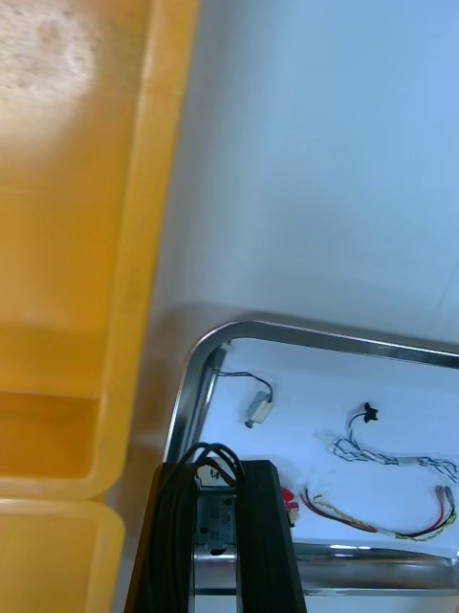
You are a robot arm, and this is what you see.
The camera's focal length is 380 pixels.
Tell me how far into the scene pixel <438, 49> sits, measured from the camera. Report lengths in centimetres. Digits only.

21

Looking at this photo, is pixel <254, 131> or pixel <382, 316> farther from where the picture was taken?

pixel <382, 316>

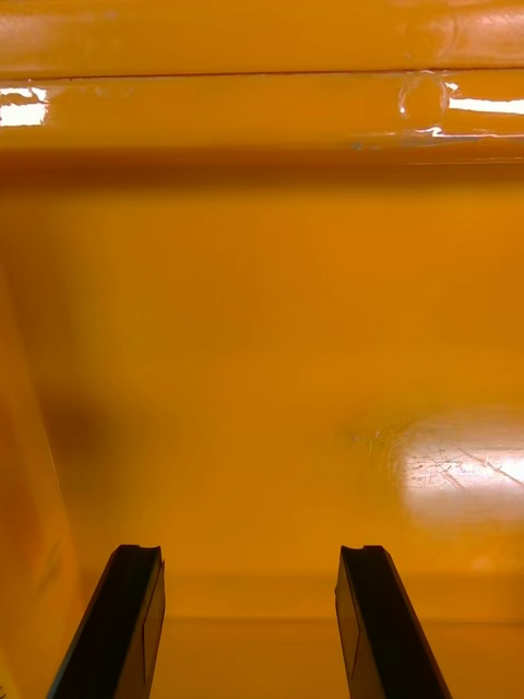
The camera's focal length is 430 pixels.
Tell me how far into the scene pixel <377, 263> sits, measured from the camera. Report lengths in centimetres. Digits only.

18

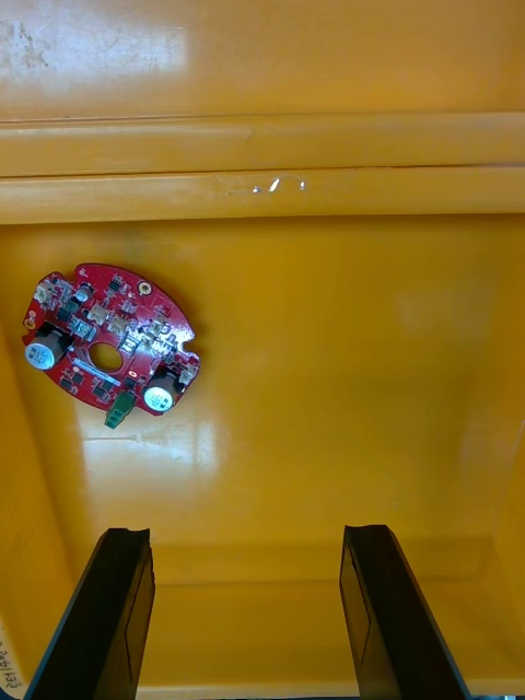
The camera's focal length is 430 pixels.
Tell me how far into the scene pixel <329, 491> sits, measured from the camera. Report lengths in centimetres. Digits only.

28

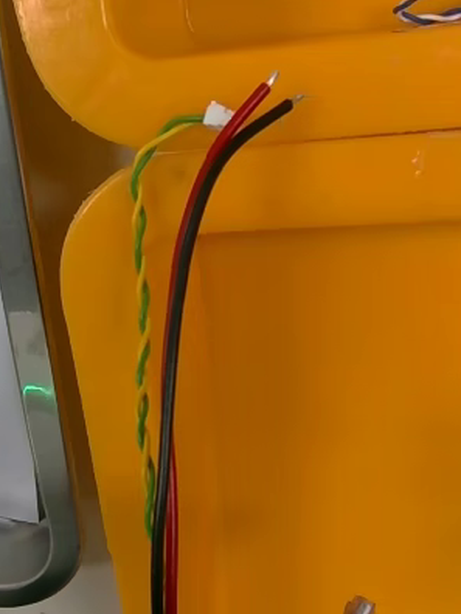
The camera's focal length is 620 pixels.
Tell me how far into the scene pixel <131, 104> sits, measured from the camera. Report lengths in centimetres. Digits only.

11

